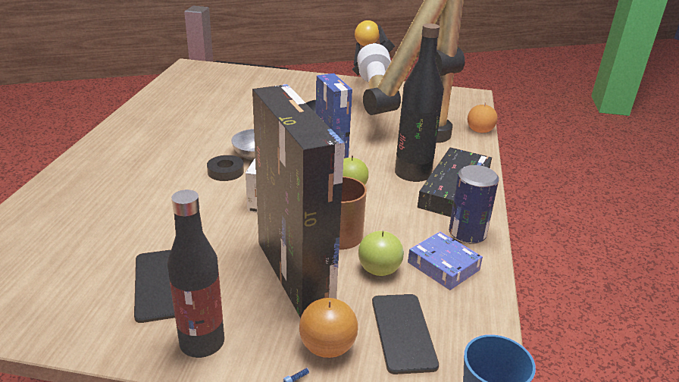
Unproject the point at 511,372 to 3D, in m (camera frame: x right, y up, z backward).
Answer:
(0.204, -0.216, -0.695)

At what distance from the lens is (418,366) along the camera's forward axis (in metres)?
0.76

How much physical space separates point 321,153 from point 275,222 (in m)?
0.20

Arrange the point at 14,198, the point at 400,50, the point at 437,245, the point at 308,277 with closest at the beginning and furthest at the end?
1. the point at 308,277
2. the point at 437,245
3. the point at 14,198
4. the point at 400,50

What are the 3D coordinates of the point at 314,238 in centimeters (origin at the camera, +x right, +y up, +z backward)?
(-3.3, -6.1, -75.9)

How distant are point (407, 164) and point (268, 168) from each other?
1.302 ft

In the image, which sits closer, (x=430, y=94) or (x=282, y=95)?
(x=282, y=95)

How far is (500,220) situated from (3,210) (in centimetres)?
88.4

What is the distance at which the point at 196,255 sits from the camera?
68.9 centimetres

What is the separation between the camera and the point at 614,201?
233.7 cm

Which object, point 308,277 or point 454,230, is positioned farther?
point 454,230

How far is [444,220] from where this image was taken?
1057 millimetres

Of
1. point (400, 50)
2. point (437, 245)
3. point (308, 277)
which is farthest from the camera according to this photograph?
point (400, 50)

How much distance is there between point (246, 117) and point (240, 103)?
8.6cm

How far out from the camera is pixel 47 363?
74.7 cm

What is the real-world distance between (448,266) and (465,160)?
0.34 m

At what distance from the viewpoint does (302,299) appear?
807mm

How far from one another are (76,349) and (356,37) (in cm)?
100.1

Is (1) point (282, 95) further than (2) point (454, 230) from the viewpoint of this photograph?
No

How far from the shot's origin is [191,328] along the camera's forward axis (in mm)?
737

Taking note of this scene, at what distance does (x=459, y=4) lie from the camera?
117.2 centimetres

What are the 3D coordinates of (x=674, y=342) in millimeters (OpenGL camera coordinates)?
(969, -439, -1691)

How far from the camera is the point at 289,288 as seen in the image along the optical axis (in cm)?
85.7
